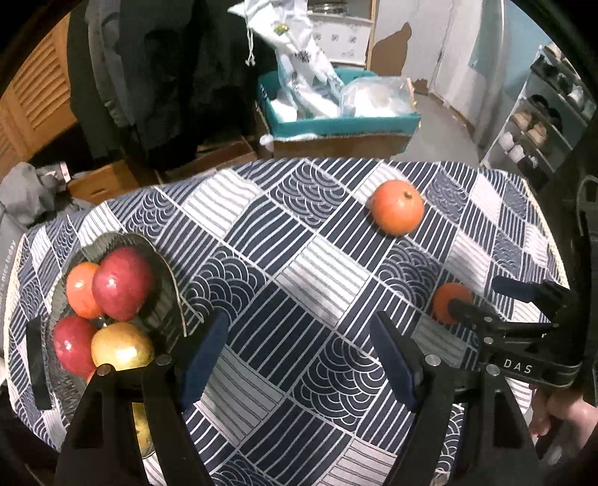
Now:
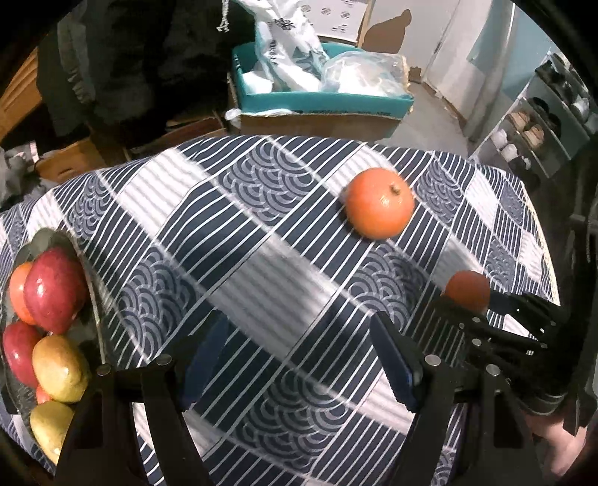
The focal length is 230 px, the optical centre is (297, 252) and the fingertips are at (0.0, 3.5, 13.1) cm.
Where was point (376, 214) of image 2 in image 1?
[395, 216]
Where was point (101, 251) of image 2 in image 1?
[166, 252]
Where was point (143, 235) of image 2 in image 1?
[209, 238]
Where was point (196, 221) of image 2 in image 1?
[257, 225]
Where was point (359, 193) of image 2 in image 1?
[381, 201]
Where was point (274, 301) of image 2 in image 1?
[322, 284]
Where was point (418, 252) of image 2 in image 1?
[432, 245]
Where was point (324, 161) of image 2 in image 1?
[351, 177]
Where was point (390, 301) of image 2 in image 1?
[412, 284]
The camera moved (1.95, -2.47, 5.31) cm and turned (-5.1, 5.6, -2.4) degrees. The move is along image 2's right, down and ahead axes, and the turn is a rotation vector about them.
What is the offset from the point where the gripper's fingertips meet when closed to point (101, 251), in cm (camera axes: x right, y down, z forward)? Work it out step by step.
Same point in image 1: (166, 252)
Lens distortion: too large to triangulate
Depth ≈ 16.1 cm
Right of the camera ≈ -19.0 cm
Down from the camera ≈ 0.0 cm
From the fingertips = (right, down, depth) − fingertips = (-19.0, 0.0, 16.1) − (0.0, 3.5, 13.1) = (-19.0, -3.5, 3.0) cm
Between the fingers? no
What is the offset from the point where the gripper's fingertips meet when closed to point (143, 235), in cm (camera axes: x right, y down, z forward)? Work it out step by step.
Same point in image 1: (209, 238)
Lens distortion: too large to triangulate
Depth ≈ 16.5 cm
Right of the camera ≈ -13.2 cm
Down from the camera ≈ -1.4 cm
From the fingertips = (right, down, depth) − fingertips = (-13.2, -1.4, 16.5) − (0.0, 3.5, 13.1) = (-13.2, -4.9, 3.4) cm
Between the fingers? no
